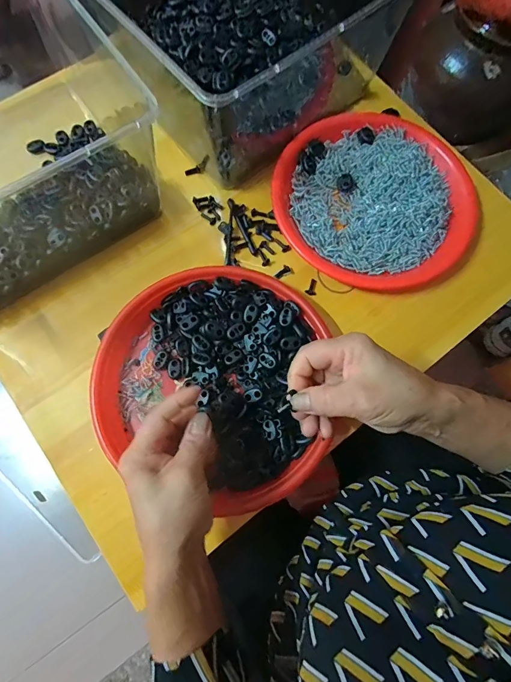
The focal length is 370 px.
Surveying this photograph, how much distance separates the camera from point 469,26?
2.430 feet

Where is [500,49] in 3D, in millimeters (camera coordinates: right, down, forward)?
(501, -596, 753)

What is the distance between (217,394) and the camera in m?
0.36

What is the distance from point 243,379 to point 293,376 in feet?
0.30

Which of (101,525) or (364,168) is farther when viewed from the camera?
(364,168)

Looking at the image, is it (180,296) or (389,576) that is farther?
(180,296)

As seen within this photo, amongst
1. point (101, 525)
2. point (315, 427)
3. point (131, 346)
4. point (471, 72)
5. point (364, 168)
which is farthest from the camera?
point (471, 72)

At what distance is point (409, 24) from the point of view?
2.944ft

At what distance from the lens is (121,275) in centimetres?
43.0

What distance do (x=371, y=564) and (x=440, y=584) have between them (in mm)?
44

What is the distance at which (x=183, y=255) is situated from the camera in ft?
1.43

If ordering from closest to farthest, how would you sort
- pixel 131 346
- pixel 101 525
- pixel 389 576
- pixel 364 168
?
pixel 389 576
pixel 101 525
pixel 131 346
pixel 364 168

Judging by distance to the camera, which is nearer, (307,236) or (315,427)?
(315,427)

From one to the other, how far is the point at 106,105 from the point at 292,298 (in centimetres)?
35.2

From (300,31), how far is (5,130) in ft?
1.29

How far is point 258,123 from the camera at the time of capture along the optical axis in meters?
0.42

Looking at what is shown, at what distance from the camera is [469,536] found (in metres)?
0.23

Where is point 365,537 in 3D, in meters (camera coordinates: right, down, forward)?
(0.082, 0.146, 0.274)

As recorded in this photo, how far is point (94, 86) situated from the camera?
477 mm

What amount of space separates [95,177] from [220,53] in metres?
0.20

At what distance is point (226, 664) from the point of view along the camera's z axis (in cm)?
26.8

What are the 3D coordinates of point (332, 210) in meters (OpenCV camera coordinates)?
(0.090, -0.153, 0.433)

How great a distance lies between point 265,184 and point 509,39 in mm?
695
